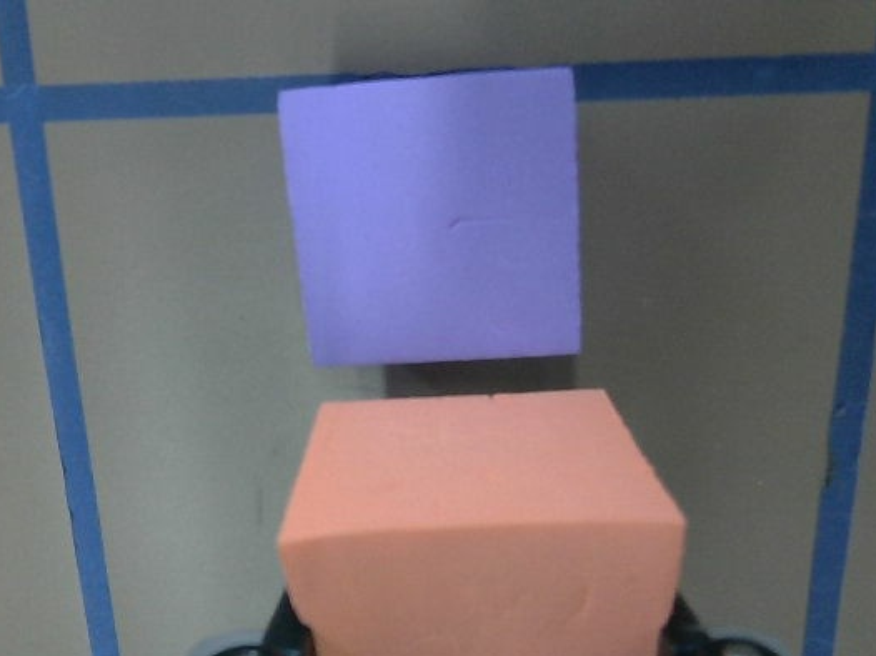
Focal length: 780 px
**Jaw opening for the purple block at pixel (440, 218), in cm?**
5.9

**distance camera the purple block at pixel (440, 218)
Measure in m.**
0.162

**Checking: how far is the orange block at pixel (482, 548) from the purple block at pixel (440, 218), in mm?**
74

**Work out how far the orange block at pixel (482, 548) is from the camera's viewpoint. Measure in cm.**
12.0

